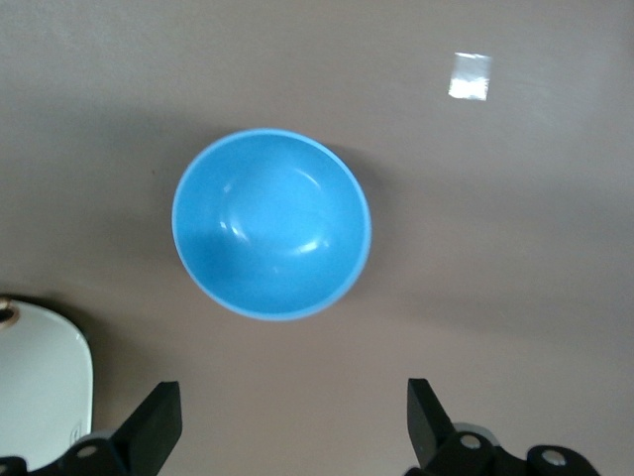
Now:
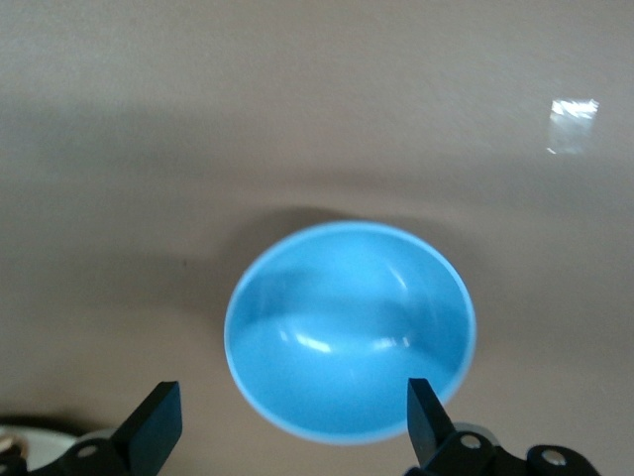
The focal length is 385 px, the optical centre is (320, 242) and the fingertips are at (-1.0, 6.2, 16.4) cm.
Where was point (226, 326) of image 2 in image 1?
[173, 216]
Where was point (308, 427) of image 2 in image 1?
[243, 307]
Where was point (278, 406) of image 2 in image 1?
[221, 289]
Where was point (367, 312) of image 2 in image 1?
[286, 215]
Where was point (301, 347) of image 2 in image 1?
[236, 237]
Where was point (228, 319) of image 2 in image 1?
[175, 209]
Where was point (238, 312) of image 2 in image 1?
[182, 204]
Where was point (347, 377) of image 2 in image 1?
[269, 269]
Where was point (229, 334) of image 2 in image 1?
[176, 225]
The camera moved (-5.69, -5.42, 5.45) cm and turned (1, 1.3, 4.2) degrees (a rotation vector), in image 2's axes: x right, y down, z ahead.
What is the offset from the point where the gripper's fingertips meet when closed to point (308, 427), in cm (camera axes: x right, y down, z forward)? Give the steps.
Same point in image 1: (243, 307)
Lens distortion: small
With the camera's turn undone = (243, 307) rotated by (-1, -1.3, -4.2) degrees = (239, 320)
Shift in y = 320 - 427 = -107 px
Pixels from centre = 320 - 242 = 78 px
Depth = (focal length * move down - pixels from centre * move ahead) / shift = (385 * (-5.42) - 78 * 5.45) / (-107) = (-2086.7 - 425.1) / (-107) = -2511.8 / (-107) = 23.5 cm
Right of the camera ~ -0.7 cm
Down from the camera ~ 11.5 cm
Offset = (right, down, depth) - fingertips = (-0.7, 11.5, 23.5) - (-1.0, 6.2, 16.4) = (0.3, 5.3, 7.1) cm
Between the fingers? no
